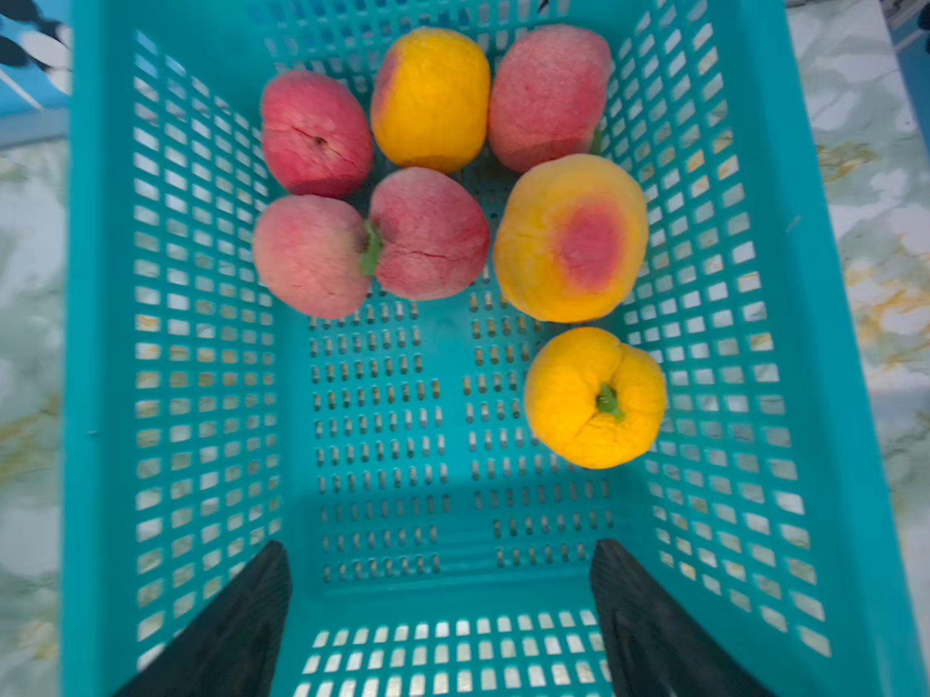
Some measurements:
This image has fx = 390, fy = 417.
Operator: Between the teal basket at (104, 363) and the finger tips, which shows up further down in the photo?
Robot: The finger tips.
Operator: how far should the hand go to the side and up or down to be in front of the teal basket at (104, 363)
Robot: 11.6 centimetres to the left; 2.0 centimetres up.
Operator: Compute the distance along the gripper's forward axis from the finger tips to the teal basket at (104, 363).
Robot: 5.5 centimetres.
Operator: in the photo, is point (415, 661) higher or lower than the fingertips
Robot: Lower.
